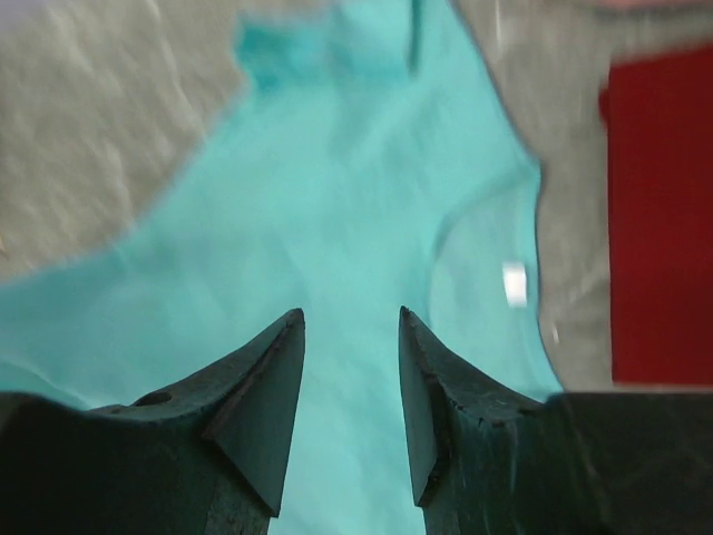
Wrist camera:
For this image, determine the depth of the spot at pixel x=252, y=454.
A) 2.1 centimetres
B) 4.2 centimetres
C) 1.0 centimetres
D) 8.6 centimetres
D) 8.6 centimetres
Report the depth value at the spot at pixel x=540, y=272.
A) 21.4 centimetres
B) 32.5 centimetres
B) 32.5 centimetres
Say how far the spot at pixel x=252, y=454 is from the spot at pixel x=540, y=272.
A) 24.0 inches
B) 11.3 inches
B) 11.3 inches
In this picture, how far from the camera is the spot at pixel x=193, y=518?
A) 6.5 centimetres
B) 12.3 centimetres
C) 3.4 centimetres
A) 6.5 centimetres
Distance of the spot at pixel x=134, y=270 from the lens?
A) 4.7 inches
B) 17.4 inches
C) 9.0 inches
B) 17.4 inches
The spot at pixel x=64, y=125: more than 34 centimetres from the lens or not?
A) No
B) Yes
B) Yes
